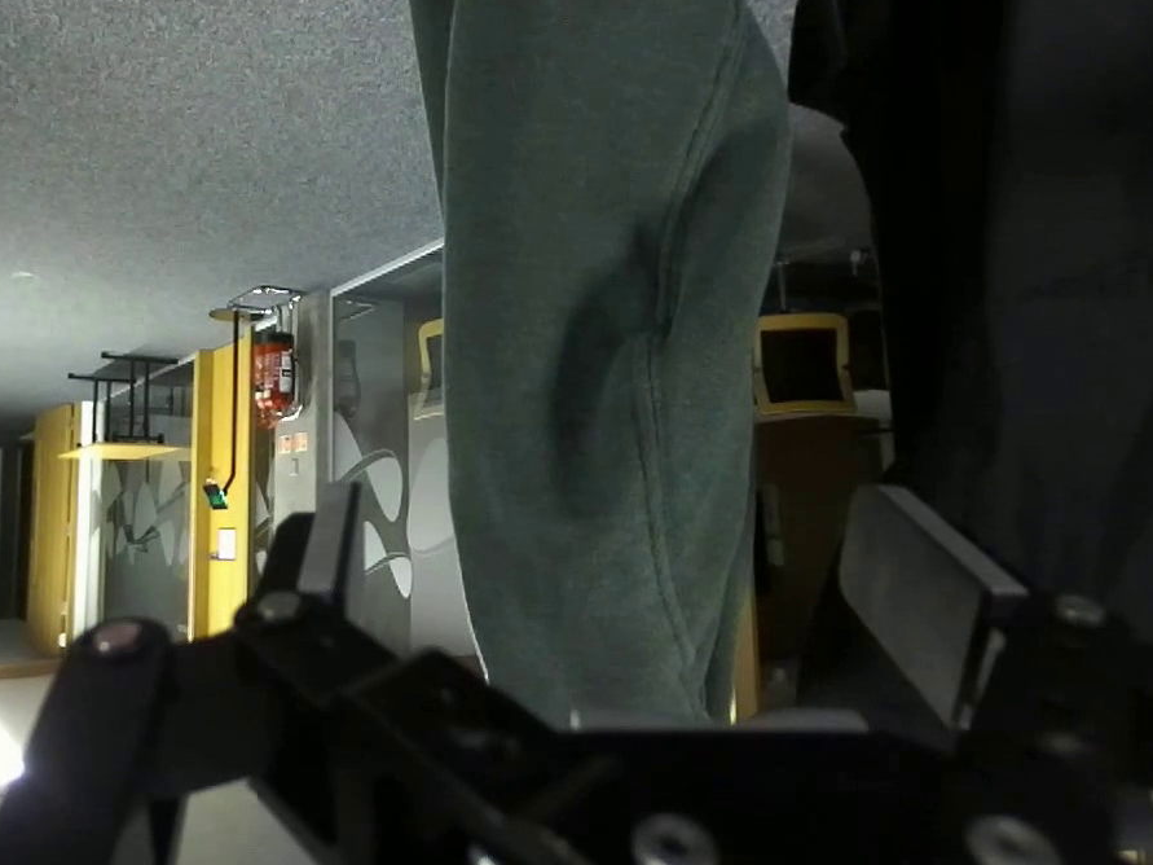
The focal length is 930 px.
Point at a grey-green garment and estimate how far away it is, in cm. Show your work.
Location: (602, 83)
Endpoints: (445, 341), (755, 316)
Size in pixels = √((755 - 445)² + (341 - 316)²) = 311 px
Actual size ≈ 8.3 cm
Distance = focal length × actual size / size in pixels = 930 × 8.3 / 311 = 24.8 cm
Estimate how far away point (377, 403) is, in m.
5.106
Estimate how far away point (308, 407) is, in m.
5.219
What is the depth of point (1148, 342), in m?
0.286
